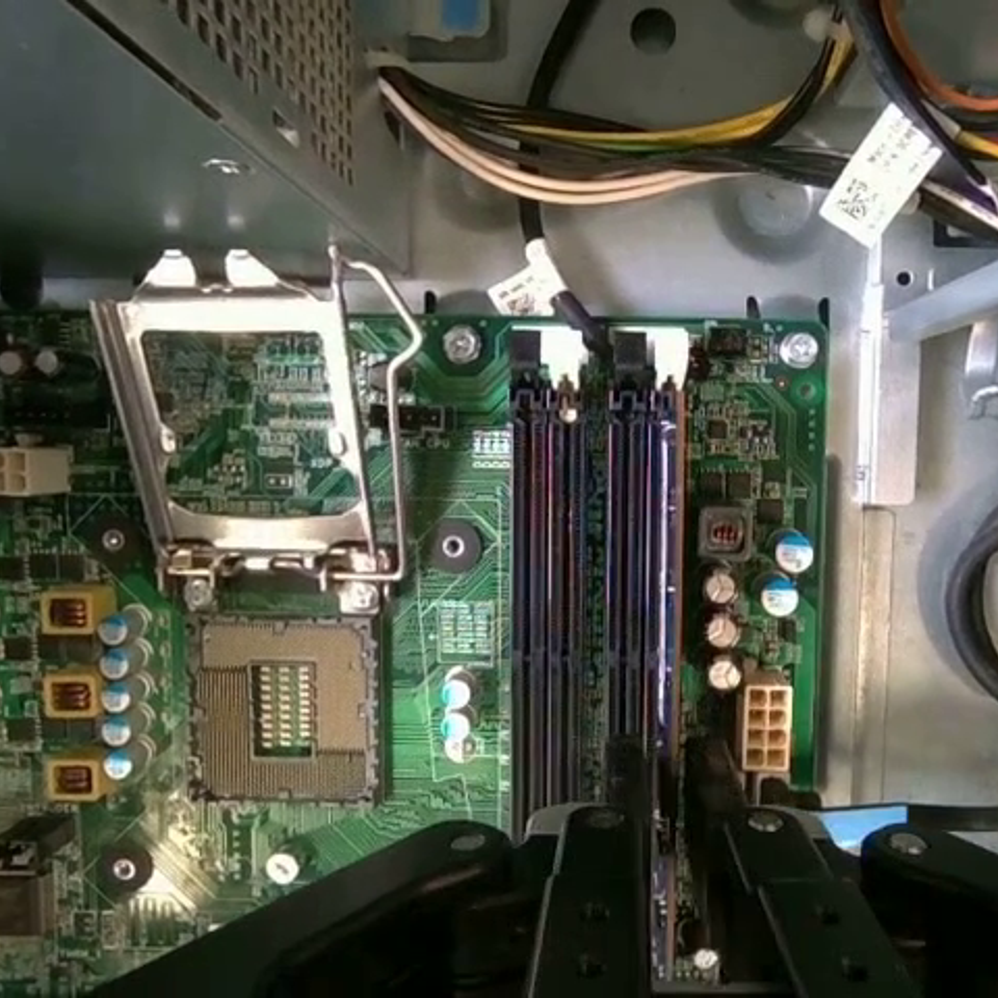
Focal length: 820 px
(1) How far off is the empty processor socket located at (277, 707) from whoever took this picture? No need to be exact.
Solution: 18cm
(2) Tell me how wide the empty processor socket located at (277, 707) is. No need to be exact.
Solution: 4cm
